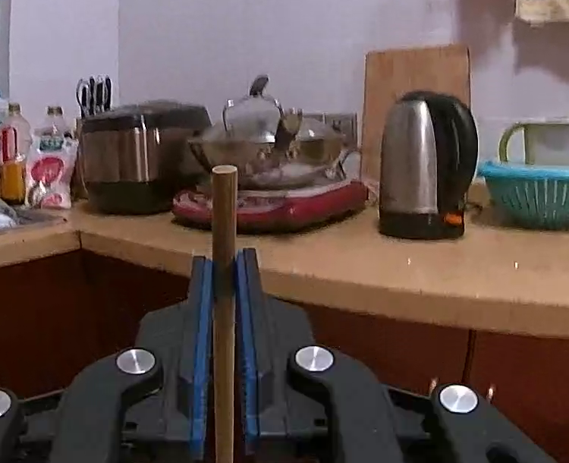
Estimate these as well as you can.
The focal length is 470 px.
From the viewpoint of this photo, the surface at <89, 98> is 1.10 metres away.
The depth at the surface at <416, 368> is 0.54 metres.
The distance from the surface at <89, 98> to the surface at <346, 108> is 0.66 metres.
The surface at <181, 146> and the surface at <416, 368> sit about 0.69 metres from each other.
The z-distance from the camera to the surface at <346, 108> is 1.12 metres.
By my estimate, the surface at <297, 348> is 0.09 metres from the camera.
The distance between the lens and the surface at <181, 146> is 0.99 metres.
